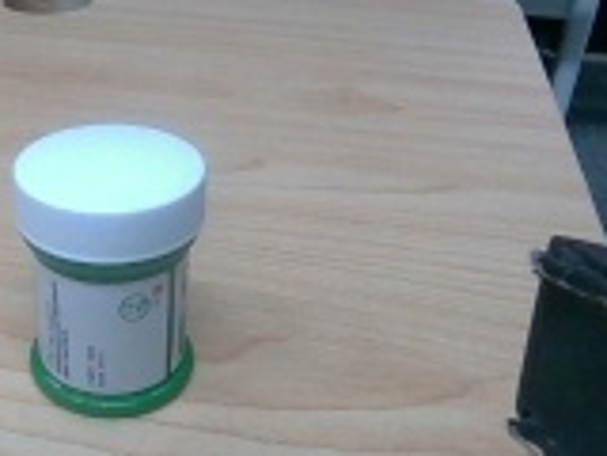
How far is pixel 369,89 from where the picture was taken?
Answer: ~35.5 centimeters.
Please tell me the depth of pixel 149,229 as seen from the camera.
Answer: ~15.7 centimeters.
How far does the camera sit from pixel 593,108?
Answer: ~209.3 centimeters.
What's the range from the camera to pixel 460,237?
Answer: ~26.1 centimeters.
Of the two, pixel 350,442 and pixel 430,165, which is closest to the camera?
Answer: Pixel 350,442.
What distance is pixel 301,58 from the camera at?
Answer: ~38.1 centimeters.
